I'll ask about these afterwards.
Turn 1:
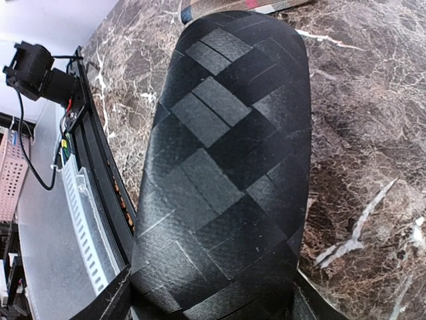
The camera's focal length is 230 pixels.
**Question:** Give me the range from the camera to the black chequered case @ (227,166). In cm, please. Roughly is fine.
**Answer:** Around 7 centimetres.

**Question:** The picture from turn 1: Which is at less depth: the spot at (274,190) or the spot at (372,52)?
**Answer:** The spot at (274,190).

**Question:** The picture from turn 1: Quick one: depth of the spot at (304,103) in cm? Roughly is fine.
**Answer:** Around 8 centimetres.

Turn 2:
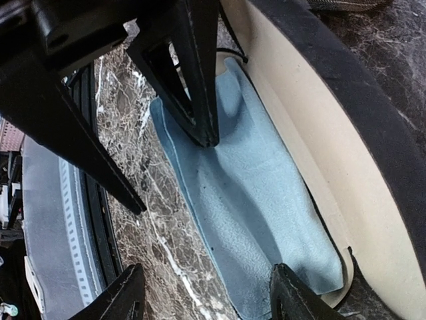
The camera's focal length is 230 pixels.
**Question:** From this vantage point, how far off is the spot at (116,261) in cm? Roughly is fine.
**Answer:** Around 20 centimetres.

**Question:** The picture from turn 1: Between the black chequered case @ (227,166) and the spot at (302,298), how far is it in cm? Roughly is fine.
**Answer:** Around 5 centimetres.

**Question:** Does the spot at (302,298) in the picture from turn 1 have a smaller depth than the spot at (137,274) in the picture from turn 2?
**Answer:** Yes.

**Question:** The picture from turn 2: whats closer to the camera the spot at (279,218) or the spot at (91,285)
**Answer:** The spot at (279,218).

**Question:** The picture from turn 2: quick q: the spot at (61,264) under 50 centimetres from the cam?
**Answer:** Yes.

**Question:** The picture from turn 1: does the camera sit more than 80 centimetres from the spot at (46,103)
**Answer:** No.

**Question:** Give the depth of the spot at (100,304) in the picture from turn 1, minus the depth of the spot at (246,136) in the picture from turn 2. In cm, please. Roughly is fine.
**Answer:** -6 centimetres.

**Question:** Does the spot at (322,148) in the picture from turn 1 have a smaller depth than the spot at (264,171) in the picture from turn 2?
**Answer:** No.

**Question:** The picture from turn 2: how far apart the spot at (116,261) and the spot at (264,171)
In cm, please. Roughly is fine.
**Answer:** Around 17 centimetres.

